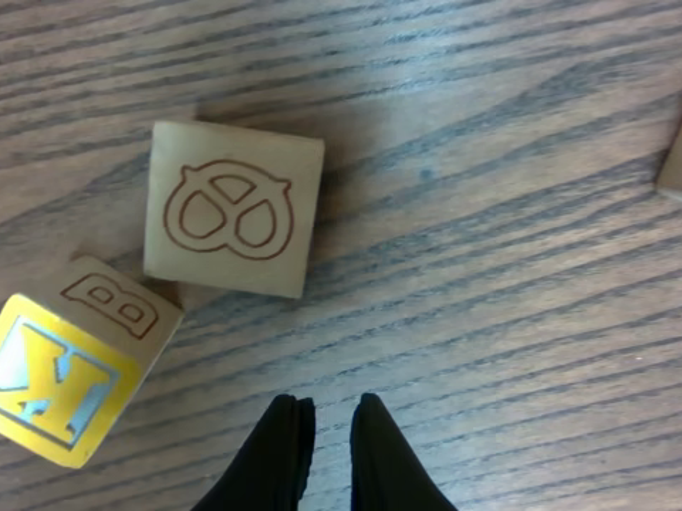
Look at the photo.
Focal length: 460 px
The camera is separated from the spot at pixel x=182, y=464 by 13 cm.
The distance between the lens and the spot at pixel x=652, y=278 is 12 cm.
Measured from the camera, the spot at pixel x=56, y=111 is 10 cm away.
